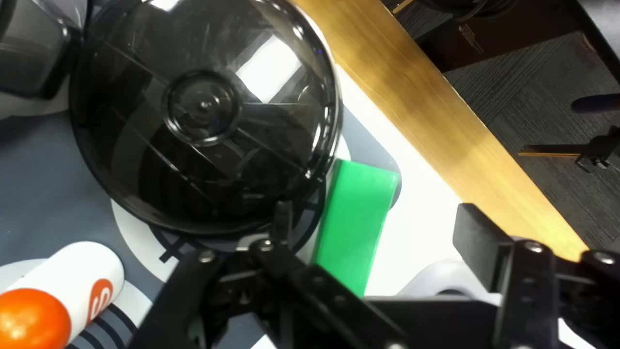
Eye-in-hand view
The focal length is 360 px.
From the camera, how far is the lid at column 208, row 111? 15.5 cm.
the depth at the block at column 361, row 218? 16.8 cm.
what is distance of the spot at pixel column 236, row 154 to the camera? 16.0 cm.
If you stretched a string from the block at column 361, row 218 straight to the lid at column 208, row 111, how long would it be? 8.5 cm.
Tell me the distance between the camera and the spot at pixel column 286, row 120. 16.1 cm.
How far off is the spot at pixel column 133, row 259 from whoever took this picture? 17.6 cm.
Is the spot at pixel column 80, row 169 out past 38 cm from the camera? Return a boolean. False
